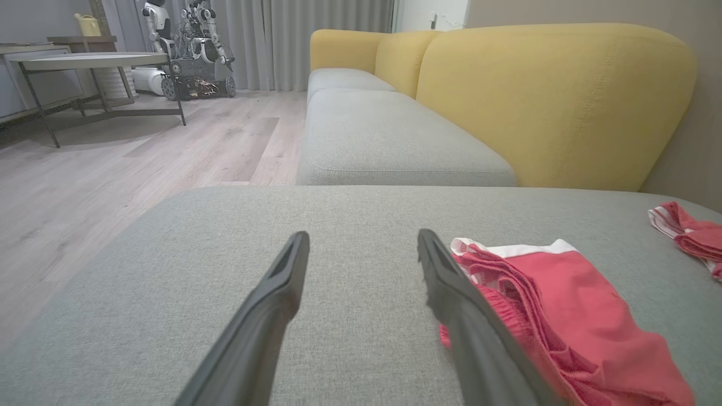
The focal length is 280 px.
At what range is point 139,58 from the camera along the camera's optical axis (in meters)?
1.57

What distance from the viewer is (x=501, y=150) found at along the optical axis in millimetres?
823

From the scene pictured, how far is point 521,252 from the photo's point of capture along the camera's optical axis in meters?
0.26

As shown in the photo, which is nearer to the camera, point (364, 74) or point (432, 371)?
point (432, 371)

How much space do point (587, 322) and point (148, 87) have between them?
3.77m

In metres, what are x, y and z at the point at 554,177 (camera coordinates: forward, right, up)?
(0.674, 0.480, 0.092)

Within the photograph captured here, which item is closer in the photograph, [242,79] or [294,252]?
[294,252]

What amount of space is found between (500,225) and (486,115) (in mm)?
670

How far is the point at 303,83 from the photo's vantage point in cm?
347.7

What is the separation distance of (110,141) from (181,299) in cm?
199.6

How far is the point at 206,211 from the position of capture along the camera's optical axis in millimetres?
389

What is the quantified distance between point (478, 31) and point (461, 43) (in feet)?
0.23

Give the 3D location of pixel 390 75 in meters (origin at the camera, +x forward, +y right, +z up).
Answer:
(2.056, 0.223, 1.050)

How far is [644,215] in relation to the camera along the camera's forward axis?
1.420 feet

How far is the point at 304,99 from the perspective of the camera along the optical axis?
300.9 centimetres

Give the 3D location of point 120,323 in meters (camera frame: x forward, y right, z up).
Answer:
(0.230, -0.208, -0.094)

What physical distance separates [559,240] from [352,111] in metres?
0.83

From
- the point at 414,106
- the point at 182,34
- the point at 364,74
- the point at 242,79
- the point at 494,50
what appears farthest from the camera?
the point at 242,79

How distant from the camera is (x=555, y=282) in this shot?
227 millimetres

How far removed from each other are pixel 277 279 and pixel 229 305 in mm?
203

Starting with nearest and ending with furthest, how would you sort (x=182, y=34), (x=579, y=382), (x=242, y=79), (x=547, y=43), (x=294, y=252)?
(x=294, y=252)
(x=579, y=382)
(x=547, y=43)
(x=182, y=34)
(x=242, y=79)

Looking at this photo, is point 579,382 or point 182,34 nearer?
point 579,382

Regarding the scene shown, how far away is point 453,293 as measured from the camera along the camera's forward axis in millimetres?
76
